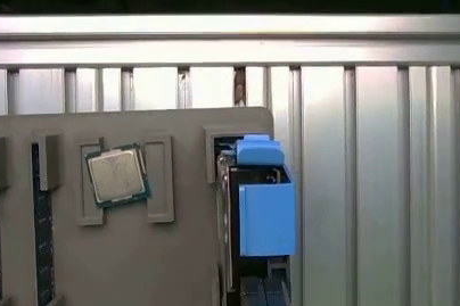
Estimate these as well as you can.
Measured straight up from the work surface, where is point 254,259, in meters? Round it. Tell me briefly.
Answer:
Relative to the work surface, the height of point 254,259 is 0.16 m.
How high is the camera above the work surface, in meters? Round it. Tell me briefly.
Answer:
The lens's height over the work surface is 0.32 m.
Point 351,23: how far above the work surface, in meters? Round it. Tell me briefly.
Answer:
Relative to the work surface, the height of point 351,23 is 0.00 m.
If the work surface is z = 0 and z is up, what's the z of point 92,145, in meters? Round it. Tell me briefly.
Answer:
Point 92,145 is 0.02 m above the work surface.
